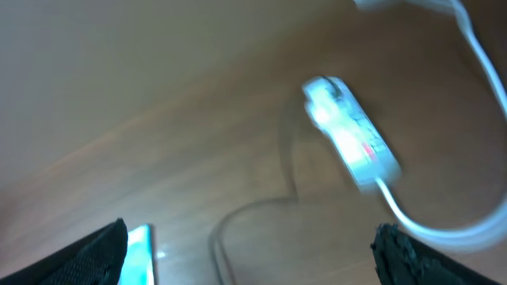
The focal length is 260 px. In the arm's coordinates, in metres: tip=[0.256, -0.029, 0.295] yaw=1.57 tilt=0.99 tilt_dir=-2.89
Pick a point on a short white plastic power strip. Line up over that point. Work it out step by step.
Short white plastic power strip: pixel (338, 117)
Going straight down, the gripper lands at: (332, 273)
Offset right in the picture: about 0.044 m
Offset up in the picture: about 0.216 m
Picture right, in the arm's axes = (cos(yaw), sin(yaw)) = (cos(1.57), sin(1.57)) = (0.001, 1.000)
Picture up, in the arm's axes = (-sin(yaw), cos(yaw)) = (-1.000, 0.001)
Move = offset right * picture right + offset up * picture up = 0.044 * (0.001, 1.000) + 0.216 * (-1.000, 0.001) = (-0.216, 0.044) m
New position = tip + move = (0.256, -0.029) + (-0.216, 0.044) = (0.040, 0.015) m
Distance to move = sqrt((-0.216)^2 + 0.044^2) = 0.220 m
Lined up before the move (within 0.02 m)? 0.220 >= 0.02, so no
